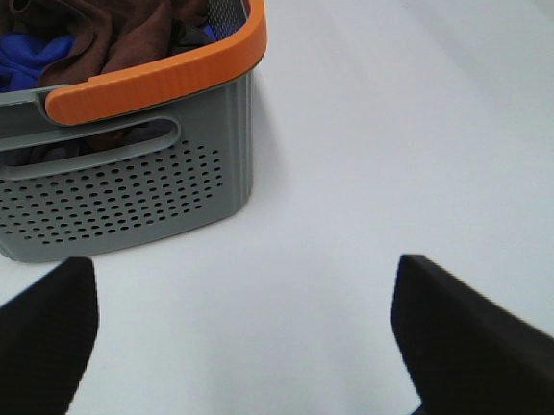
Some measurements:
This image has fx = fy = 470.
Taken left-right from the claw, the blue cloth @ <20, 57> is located 20.6 cm to the left.
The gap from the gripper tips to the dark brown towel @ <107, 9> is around 41.7 cm.
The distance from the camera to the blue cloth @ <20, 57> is 45.1 cm.
